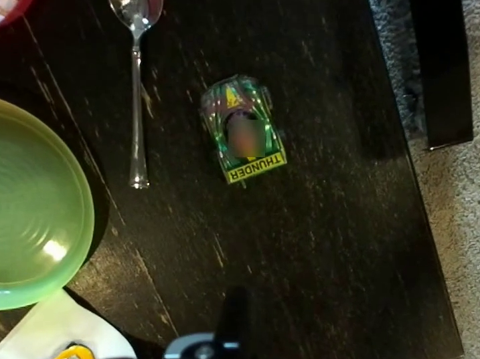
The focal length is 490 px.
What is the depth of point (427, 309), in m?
0.488
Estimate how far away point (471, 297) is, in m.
0.911
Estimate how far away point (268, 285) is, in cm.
47.0
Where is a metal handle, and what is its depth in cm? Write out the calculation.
Position in the image: (138, 181)
Opposite edges: (139, 47), (139, 188)
Size in pixels = 188 - 47 = 141 px
True size ≈ 11.6 cm
Depth = focal length × true size / size in pixels = 490 × 11.6 / 141 = 40.3 cm
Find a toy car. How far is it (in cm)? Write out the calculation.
Position in the image: (237, 99)
Opposite edges: (225, 79), (261, 173)
Size in pixels = √((261 - 225)² + (173 - 79)²) = 101 px
True size ≈ 8.2 cm
Depth = focal length × true size / size in pixels = 490 × 8.2 / 101 = 39.8 cm
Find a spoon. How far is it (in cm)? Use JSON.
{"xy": [142, 19], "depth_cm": 38.5}
